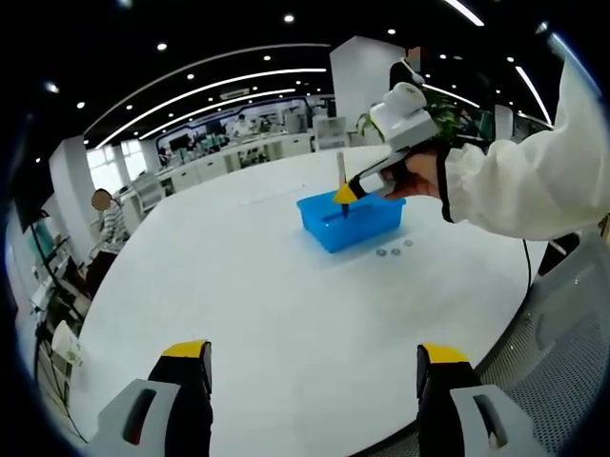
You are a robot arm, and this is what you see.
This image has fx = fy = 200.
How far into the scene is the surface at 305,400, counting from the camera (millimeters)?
145 millimeters
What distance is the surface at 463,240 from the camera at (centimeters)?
29.8 centimeters
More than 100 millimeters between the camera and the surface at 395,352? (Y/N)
Y
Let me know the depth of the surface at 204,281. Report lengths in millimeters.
291 millimeters
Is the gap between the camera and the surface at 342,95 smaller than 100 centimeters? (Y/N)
N
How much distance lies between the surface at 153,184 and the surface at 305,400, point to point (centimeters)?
299.3 centimeters
